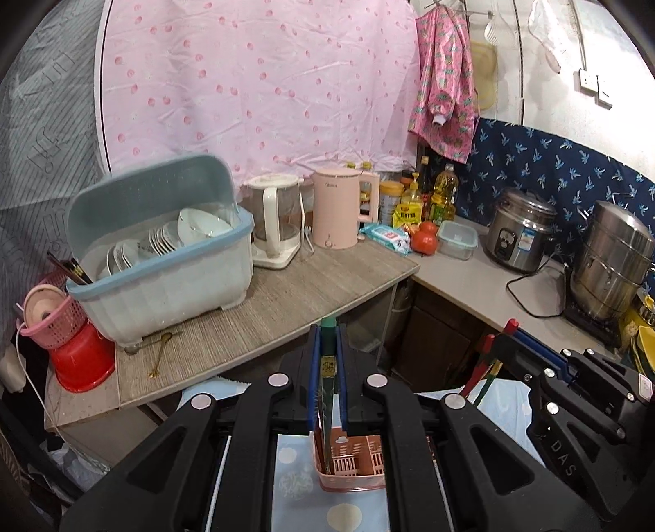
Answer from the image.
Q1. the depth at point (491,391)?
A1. 36.5 cm.

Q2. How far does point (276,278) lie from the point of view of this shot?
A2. 62.5 cm.

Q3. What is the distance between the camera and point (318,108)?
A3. 69.0 cm.

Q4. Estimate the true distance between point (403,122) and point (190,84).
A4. 85.5 cm.

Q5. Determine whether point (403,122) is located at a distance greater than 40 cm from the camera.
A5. Yep.

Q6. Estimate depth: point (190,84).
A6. 41.9 cm.

